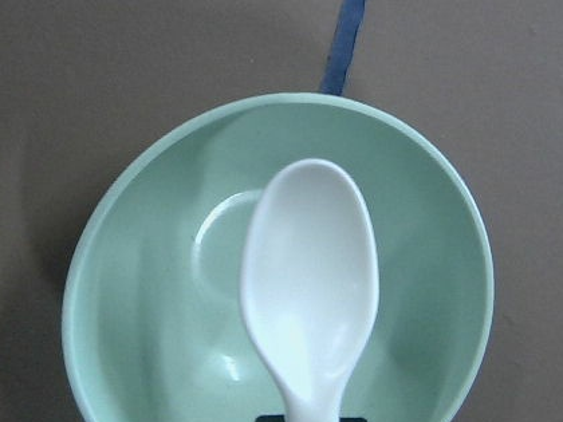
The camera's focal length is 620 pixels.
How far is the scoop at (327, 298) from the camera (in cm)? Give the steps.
Physical size: about 3.4 cm
Edge pixels: (240, 298), (377, 298)
Size in the image = 377 - 240 = 137 px
Depth = focal length * physical size / size in the image = 620 * 3.4 / 137 = 15.4 cm
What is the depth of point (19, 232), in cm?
22.4
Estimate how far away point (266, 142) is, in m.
0.216
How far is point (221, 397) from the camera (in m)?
0.228
